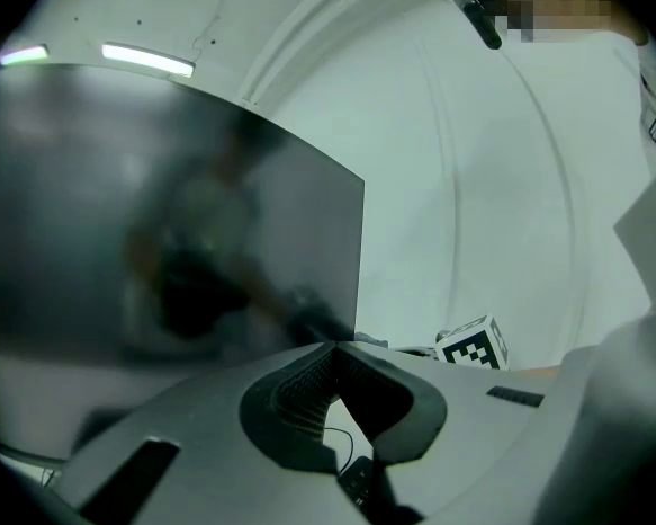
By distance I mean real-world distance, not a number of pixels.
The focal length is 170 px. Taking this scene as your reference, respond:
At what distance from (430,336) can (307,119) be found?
1.443 metres

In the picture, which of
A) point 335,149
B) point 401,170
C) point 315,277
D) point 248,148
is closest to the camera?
point 248,148

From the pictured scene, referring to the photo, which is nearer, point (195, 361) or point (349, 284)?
point (195, 361)

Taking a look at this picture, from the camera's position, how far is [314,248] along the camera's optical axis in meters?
0.188

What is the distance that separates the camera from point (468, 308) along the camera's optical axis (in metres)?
0.310

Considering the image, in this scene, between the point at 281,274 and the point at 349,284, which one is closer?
the point at 281,274

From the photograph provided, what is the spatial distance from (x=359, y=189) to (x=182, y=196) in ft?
0.721

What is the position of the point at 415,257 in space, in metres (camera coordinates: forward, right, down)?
(0.421, 0.234, -0.013)

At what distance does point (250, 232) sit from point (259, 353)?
0.113 m

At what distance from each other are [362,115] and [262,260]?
86.3 centimetres

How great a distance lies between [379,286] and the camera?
49.4 cm

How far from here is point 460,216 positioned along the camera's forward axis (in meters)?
0.340

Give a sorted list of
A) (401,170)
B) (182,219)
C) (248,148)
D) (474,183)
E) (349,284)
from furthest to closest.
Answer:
(401,170)
(474,183)
(349,284)
(248,148)
(182,219)

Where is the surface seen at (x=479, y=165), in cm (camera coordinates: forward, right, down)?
(30.0, 38.0, -24.5)

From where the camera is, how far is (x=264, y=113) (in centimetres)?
185.5

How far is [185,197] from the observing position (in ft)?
0.327

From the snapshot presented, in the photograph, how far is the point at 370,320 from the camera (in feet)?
1.648

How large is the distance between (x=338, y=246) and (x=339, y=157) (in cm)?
69.5

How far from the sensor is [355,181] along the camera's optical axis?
9.23 inches

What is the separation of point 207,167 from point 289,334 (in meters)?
0.170

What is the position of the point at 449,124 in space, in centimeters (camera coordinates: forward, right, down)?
(35.1, 35.9, -41.3)

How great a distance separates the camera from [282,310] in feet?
0.533
